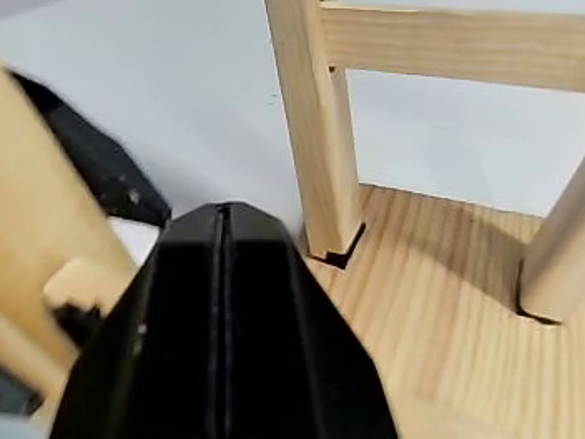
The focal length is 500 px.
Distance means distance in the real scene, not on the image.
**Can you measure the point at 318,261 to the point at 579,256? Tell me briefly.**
Around 0.110m.

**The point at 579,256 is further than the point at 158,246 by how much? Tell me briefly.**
0.109m behind.

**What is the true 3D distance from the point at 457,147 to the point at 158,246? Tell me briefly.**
Close to 0.279m.

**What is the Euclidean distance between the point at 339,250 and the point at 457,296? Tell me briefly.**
roughly 0.055m

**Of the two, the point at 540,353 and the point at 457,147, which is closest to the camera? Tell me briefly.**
The point at 540,353 is closest.

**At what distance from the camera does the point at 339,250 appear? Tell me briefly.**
The depth is 0.249m.

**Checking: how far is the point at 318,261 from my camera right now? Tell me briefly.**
Estimated at 0.256m.

